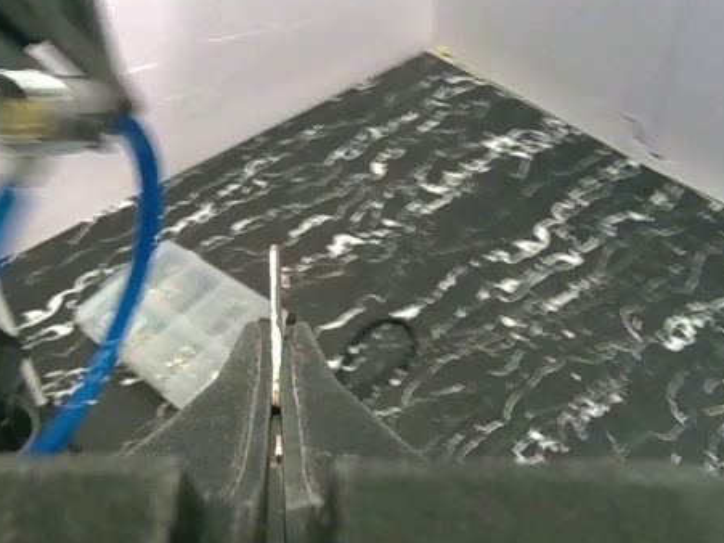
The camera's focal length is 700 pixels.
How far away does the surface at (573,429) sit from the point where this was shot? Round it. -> about 0.62 m
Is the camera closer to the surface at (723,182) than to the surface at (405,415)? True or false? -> false
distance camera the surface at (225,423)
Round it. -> about 0.09 m
